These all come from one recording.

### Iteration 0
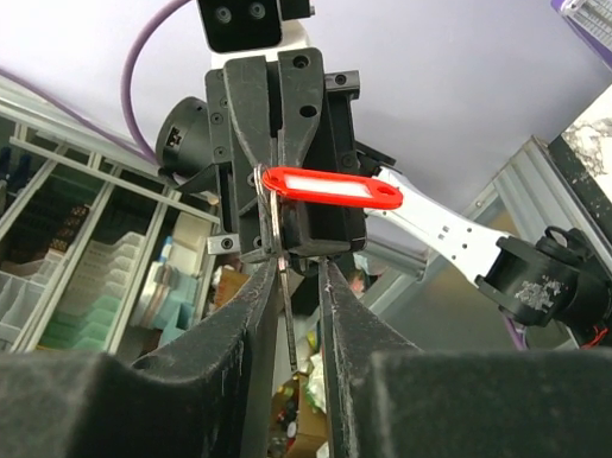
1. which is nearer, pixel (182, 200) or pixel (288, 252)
It looks like pixel (288, 252) is nearer.
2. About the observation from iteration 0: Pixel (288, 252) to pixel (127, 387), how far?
My estimate is 0.11 m.
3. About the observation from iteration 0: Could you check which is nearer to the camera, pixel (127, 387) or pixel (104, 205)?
Pixel (127, 387) is the nearer one.

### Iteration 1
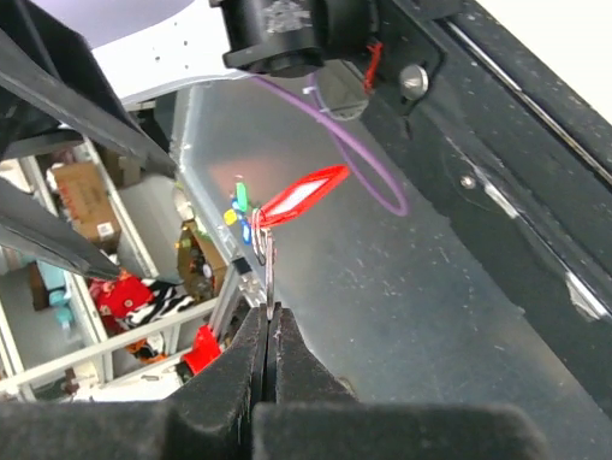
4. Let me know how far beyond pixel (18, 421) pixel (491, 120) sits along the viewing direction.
Around 0.35 m, I think.
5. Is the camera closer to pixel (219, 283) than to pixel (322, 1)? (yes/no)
No
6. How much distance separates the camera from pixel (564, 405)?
0.40 m from the camera.

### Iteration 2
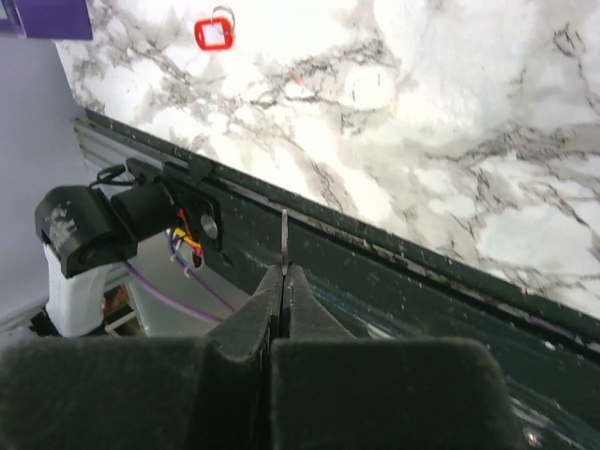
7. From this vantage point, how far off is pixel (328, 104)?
It's about 0.24 m away.
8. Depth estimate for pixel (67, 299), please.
Approximately 0.44 m.
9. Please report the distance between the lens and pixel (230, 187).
Estimated at 0.38 m.
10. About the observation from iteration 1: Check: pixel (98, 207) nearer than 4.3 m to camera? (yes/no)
Yes
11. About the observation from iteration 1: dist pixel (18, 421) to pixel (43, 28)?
It comes to 0.17 m.
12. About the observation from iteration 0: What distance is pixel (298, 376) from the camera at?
Somewhere near 2.27 m.
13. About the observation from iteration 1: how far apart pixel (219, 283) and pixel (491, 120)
My estimate is 1.87 m.
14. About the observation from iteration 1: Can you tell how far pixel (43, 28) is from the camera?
0.16 m or so.
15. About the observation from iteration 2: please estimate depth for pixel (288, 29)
It's 0.24 m away.
